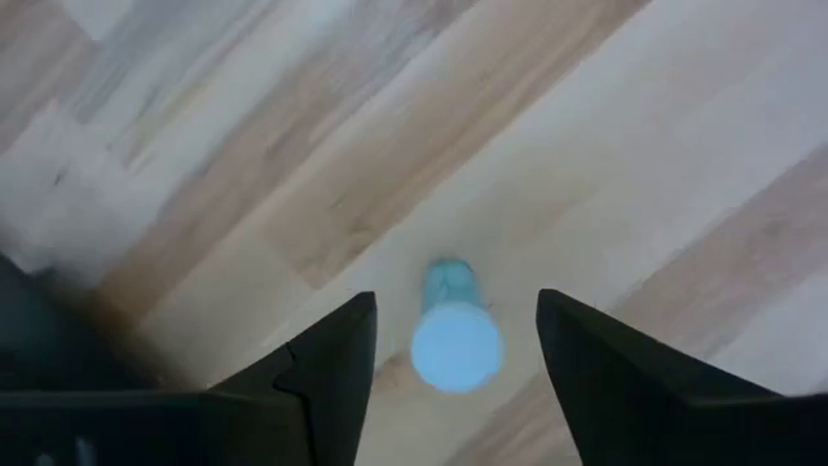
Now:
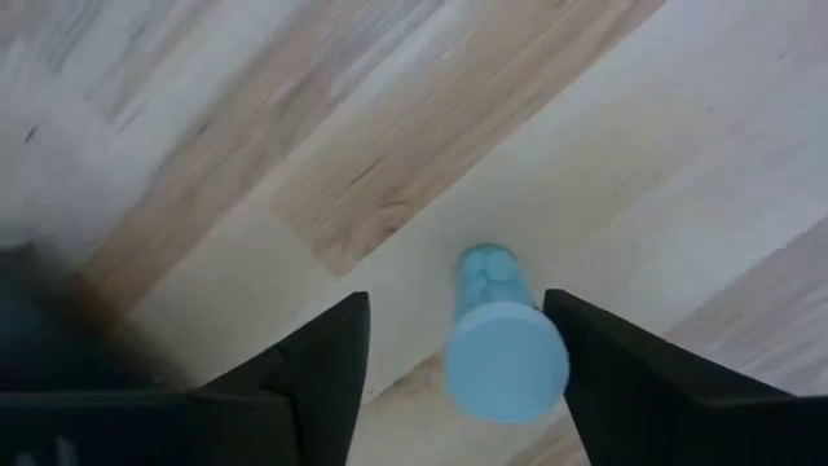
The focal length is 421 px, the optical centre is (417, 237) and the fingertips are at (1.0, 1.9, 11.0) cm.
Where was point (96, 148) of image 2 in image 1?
[114, 189]
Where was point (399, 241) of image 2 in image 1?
[366, 260]
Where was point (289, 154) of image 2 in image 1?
[273, 192]
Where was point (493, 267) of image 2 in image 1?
[452, 277]
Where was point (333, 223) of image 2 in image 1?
[309, 247]
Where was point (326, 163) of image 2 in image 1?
[304, 199]
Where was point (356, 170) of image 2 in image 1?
[328, 204]
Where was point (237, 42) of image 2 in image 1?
[234, 102]
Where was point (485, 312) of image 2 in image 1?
[438, 313]
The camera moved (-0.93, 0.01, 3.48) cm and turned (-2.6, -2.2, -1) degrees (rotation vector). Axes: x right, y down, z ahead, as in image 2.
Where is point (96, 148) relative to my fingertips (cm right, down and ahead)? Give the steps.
Same point in image 1: (114, 189)
Lens distortion: small
With the camera's turn undone = (114, 189) rotated by (2.6, 2.2, 1) degrees = (137, 166)
Parallax in x = 137 - 96 = 41 px
Pixels from centre = 137 - 417 = -280 px
Depth = (focal length × move right - pixels from centre × move ahead) / parallax = (421 × (-0.93) - (-280) × 3.48) / 41 = (-391.53 - (-974.4)) / 41 = 582.87 / 41 = 14.2 cm
Right of the camera ≈ -11.0 cm
Down from the camera ≈ -3.0 cm
From the fingertips = (right, down, depth) - fingertips = (-11.0, -3.0, 14.2) - (1.0, 1.9, 11.0) = (-12.0, -4.9, 3.2) cm
Would closing now pinch that exact spot? no
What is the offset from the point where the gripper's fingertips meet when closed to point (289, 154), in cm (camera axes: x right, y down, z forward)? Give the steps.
Same point in image 1: (273, 192)
Lens distortion: small
With the camera's turn undone = (273, 192) rotated by (2.6, 2.2, 1) degrees = (291, 171)
Parallax in y = 171 - 154 = 17 px
Pixels from centre = 171 - 237 = -66 px
Depth = (focal length × move down - pixels from centre × move ahead) / parallax = (421 × 0.01 - (-66) × 3.48) / 17 = (4.21 - (-229.68)) / 17 = 233.89 / 17 = 13.8 cm
Right of the camera = (x - centre x) × depth / focal length = (289 - 417) × 13.8 / 421 = -4.2 cm
Down from the camera = (y - centre y) × depth / focal length = (154 - 237) × 13.8 / 421 = -2.7 cm
From the fingertips = (right, down, depth) - fingertips = (-4.2, -2.7, 13.8) - (1.0, 1.9, 11.0) = (-5.2, -4.6, 2.8) cm
Would closing now pinch that exact spot? no
